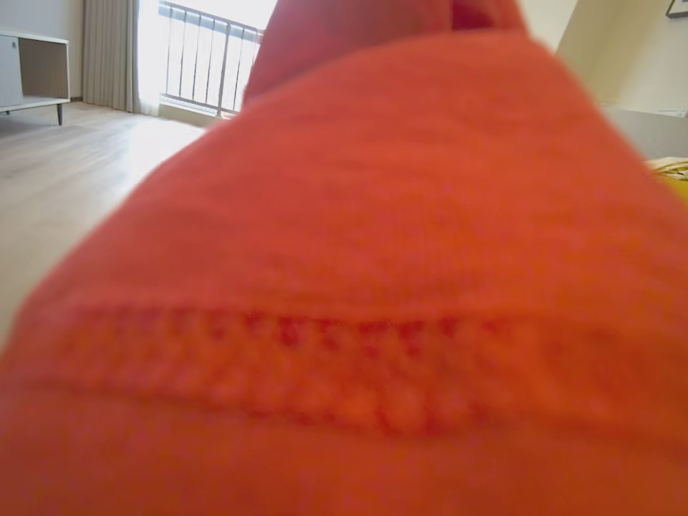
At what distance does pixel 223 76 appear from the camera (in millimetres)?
3432

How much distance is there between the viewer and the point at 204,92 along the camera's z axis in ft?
11.28

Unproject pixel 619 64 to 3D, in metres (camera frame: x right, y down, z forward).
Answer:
(1.387, -0.978, 1.762)

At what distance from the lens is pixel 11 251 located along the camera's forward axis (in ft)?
3.21

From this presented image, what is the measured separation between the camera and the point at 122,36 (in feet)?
9.51

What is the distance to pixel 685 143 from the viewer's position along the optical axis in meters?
1.08

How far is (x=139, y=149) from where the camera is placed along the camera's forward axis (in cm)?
221.9

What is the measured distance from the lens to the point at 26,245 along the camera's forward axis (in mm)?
1023

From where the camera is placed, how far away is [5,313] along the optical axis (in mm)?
774

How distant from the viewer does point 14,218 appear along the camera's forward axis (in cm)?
113.3
